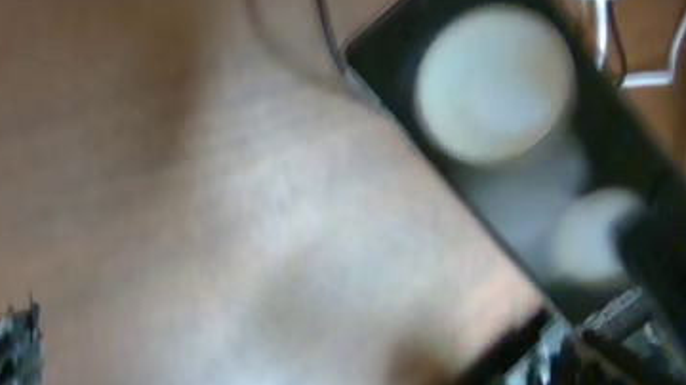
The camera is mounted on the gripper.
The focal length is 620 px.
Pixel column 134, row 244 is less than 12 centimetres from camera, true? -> No
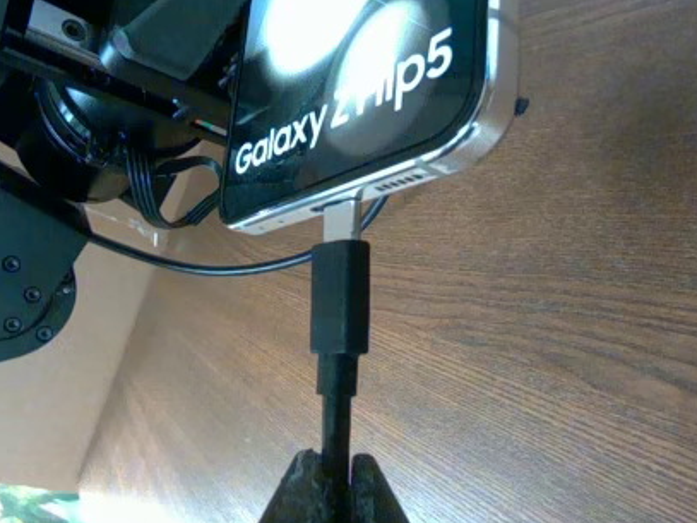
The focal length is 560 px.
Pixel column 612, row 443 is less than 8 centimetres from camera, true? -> No
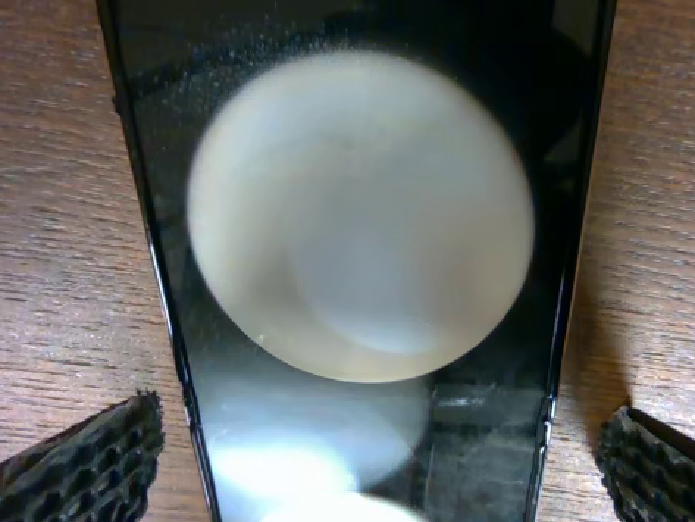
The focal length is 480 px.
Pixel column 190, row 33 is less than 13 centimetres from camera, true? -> Yes
